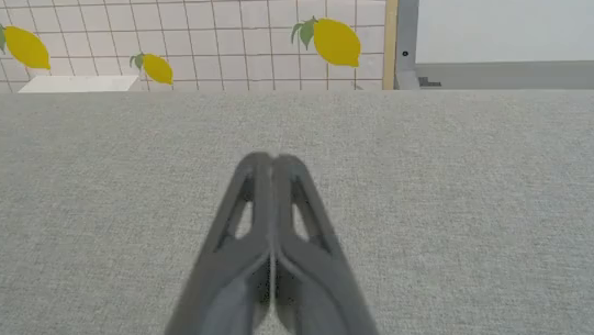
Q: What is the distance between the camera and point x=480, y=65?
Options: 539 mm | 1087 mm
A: 1087 mm
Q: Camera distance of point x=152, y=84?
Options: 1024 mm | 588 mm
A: 1024 mm
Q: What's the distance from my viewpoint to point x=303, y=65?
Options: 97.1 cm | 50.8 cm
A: 97.1 cm
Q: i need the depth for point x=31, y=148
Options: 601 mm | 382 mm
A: 382 mm
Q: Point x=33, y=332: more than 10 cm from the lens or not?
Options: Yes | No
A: Yes
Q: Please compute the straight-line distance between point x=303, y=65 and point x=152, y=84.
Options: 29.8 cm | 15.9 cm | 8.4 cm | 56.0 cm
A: 29.8 cm
